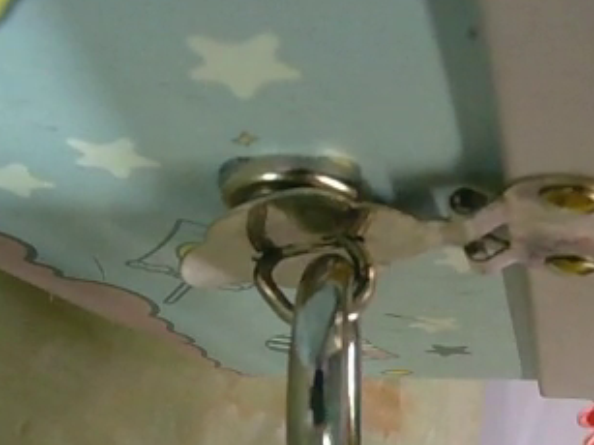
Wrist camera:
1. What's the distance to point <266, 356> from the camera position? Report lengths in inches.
5 inches.
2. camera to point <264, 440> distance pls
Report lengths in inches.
7 inches.
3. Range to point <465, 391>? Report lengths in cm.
49 centimeters.
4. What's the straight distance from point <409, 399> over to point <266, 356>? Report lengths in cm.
22 centimeters.
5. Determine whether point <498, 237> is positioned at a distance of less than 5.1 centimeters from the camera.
No.
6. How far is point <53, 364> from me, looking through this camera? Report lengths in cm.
11 centimeters.
